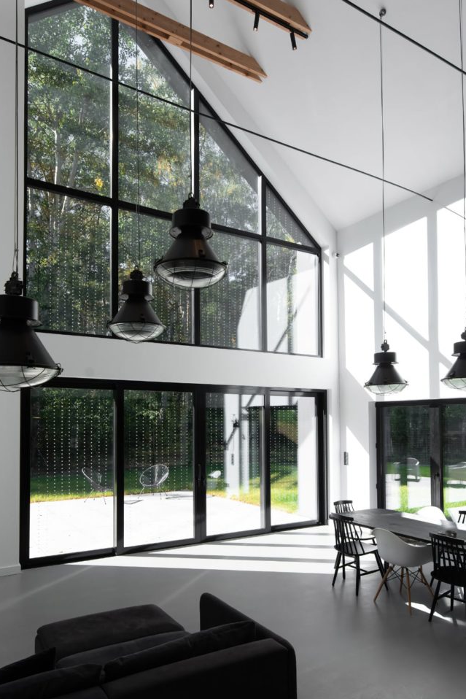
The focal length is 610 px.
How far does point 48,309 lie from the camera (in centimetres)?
778

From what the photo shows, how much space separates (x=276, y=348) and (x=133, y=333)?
5.67m

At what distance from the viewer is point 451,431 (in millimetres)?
8553

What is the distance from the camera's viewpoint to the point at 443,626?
558cm

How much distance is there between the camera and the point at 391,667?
4.67 meters

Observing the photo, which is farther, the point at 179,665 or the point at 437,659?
the point at 437,659

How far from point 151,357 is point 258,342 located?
204 centimetres

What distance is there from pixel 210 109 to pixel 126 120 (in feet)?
5.23

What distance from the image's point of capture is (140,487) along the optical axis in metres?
8.39

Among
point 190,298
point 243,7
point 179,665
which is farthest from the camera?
point 190,298

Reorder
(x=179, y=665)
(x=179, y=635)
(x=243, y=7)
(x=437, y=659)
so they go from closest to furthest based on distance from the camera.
(x=179, y=665), (x=179, y=635), (x=437, y=659), (x=243, y=7)

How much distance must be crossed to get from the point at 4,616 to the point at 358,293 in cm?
694

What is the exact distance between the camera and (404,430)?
9296 millimetres

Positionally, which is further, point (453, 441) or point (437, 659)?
point (453, 441)

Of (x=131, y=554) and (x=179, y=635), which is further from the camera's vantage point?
(x=131, y=554)

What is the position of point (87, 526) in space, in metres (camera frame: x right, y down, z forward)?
(-1.89, 2.29, 7.96)

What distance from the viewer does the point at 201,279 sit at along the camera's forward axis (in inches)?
141

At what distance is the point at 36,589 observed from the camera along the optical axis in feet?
21.8

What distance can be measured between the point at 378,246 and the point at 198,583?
5809 millimetres

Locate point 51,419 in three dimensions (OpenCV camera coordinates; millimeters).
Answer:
(-2299, 878, 7734)

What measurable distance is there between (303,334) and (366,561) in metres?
3.93

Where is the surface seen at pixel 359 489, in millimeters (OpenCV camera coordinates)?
(2070, 2283, 9946)

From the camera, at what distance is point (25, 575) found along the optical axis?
23.6 ft
